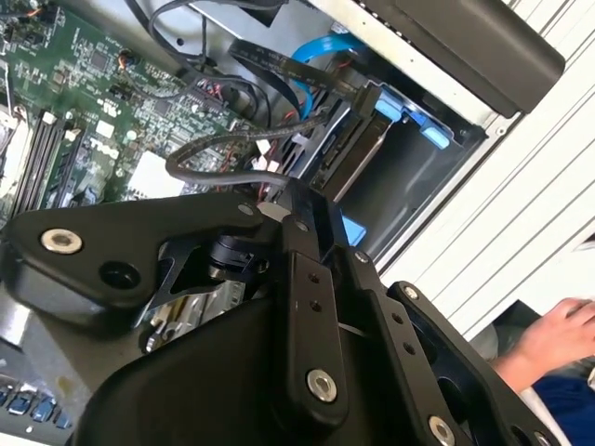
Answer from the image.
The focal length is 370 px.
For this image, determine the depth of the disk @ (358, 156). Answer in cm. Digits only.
21.6
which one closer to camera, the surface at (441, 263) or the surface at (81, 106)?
surface at (81, 106)
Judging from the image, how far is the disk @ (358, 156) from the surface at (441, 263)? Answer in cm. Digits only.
26.8
